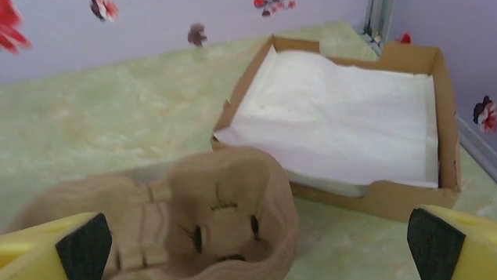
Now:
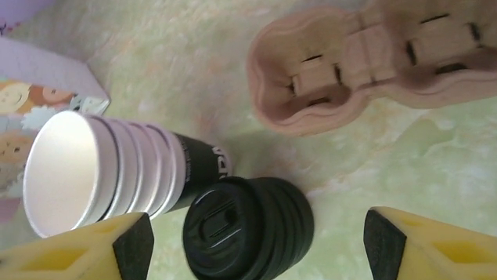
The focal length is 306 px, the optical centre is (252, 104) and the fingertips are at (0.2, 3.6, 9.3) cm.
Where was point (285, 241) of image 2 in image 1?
out of view
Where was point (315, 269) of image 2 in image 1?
out of view
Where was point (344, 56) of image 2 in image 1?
[121, 231]
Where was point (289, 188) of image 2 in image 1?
out of view
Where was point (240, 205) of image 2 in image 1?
out of view
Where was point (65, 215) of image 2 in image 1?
out of view
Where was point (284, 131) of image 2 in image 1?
out of view
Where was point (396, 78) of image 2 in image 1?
[166, 263]
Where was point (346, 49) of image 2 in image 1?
[125, 223]
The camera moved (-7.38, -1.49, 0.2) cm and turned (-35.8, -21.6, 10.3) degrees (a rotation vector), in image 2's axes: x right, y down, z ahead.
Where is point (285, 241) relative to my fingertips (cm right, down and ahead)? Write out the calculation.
Match in image 1: out of view, so can't triangulate
Depth ≈ 24.7 cm
Right of the camera = (x - centre x) × depth / focal length = (285 - 252) × 24.7 / 306 = 2.7 cm
Down from the camera = (y - centre y) × depth / focal length = (241 - 104) × 24.7 / 306 = 11.1 cm
Offset = (right, down, depth) - fingertips = (2.7, 11.1, 24.7) - (0.2, 3.6, 9.3) = (2.5, 7.5, 15.4) cm
Is that point where the fingertips would close? no
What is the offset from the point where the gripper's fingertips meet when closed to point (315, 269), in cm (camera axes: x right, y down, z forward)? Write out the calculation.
Match in image 1: out of view, so can't triangulate
Depth ≈ 28.7 cm
Right of the camera ≈ 5.9 cm
Down from the camera ≈ 15.7 cm
Offset = (right, down, depth) - fingertips = (5.9, 15.7, 28.7) - (0.2, 3.6, 9.3) = (5.7, 12.1, 19.4) cm
Is that point where the fingertips would close? no
